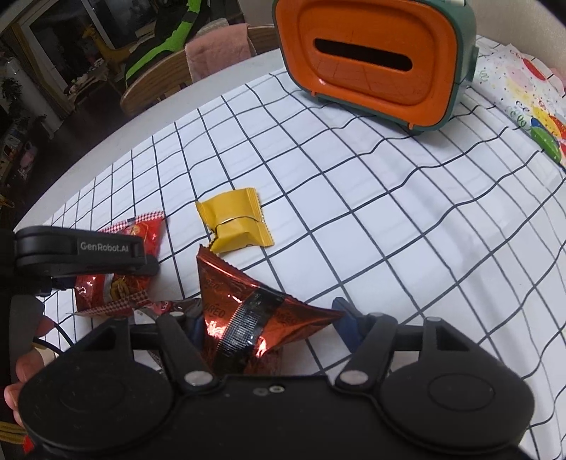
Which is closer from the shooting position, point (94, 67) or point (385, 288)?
point (385, 288)

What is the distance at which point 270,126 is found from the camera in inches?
10.70

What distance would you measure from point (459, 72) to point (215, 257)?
0.220 m

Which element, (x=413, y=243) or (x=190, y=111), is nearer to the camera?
(x=413, y=243)

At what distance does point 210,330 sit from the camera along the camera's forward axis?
0.115m

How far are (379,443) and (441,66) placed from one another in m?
0.229

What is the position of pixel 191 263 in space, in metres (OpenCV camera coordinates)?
(-0.072, 0.018, 0.214)

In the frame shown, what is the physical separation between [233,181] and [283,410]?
0.734 ft

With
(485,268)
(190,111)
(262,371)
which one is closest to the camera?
(262,371)

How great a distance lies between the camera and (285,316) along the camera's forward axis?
11.6 cm

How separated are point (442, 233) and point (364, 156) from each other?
9.8 centimetres

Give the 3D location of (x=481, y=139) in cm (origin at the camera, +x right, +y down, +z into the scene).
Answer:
(22.2, -11.2, 20.5)

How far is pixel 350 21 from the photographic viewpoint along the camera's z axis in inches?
6.24

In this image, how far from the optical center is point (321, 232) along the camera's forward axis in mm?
200

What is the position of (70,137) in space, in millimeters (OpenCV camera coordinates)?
(-2552, -1290, 2317)

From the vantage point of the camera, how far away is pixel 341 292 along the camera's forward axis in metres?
0.175

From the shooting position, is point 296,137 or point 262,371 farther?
point 296,137

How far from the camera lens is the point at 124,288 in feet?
0.588

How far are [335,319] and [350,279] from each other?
0.065 m

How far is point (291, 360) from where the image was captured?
0.160 m

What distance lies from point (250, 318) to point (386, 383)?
7.6cm

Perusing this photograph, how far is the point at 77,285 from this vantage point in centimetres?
17.8

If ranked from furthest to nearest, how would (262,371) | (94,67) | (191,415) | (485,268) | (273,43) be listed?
1. (94,67)
2. (273,43)
3. (485,268)
4. (262,371)
5. (191,415)
